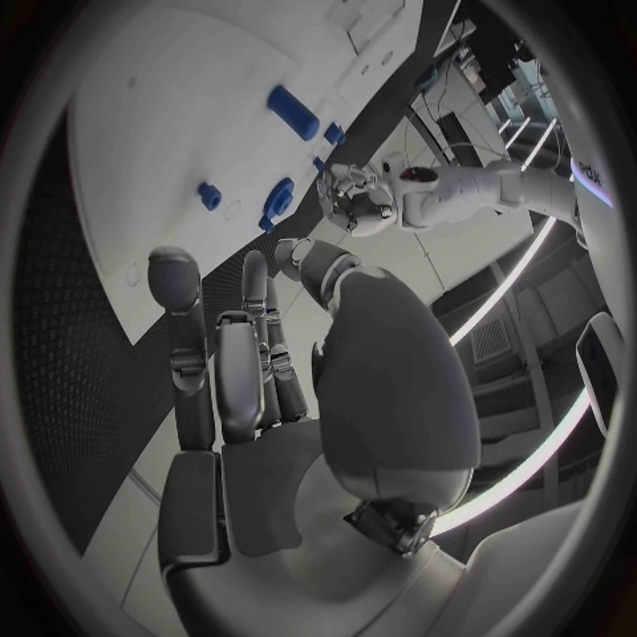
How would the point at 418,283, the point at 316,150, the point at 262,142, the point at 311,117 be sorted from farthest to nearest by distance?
the point at 418,283 > the point at 316,150 > the point at 262,142 > the point at 311,117

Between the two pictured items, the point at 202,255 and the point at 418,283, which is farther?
the point at 418,283

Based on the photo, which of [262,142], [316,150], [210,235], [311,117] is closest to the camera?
[311,117]

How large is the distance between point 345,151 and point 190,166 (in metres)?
0.466

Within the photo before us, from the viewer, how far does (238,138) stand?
10.4 centimetres

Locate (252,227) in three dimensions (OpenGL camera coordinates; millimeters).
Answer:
(-98, 116, -263)

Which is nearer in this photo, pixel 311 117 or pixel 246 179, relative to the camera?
pixel 311 117

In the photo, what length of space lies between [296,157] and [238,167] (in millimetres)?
115

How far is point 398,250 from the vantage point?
148.6 centimetres

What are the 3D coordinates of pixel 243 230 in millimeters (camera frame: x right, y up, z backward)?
(-105, 104, -240)

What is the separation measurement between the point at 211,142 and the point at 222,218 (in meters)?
0.086

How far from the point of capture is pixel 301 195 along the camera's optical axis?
14.90 inches

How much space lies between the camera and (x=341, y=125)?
0.226m

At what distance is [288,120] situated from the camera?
0.093 m

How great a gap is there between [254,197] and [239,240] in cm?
7.3

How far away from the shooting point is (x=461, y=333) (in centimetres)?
164.9

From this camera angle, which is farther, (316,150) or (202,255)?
(316,150)

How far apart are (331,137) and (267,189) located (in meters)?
0.110

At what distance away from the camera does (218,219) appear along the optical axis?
0.161 metres

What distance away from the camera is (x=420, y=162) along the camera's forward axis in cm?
103.0

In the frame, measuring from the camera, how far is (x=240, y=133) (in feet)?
0.335

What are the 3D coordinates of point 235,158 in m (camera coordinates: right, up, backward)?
(-0.066, 0.108, -0.119)

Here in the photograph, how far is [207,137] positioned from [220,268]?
0.208 meters
